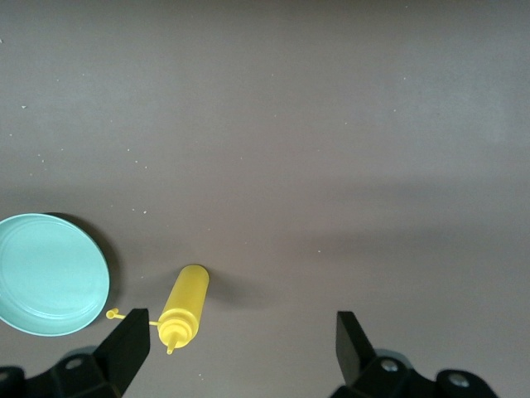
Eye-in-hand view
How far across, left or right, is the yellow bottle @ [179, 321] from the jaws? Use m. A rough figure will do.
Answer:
0.09 to the left
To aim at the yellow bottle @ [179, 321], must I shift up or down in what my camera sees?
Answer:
down
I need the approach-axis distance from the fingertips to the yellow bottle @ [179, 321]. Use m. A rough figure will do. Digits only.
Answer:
0.19
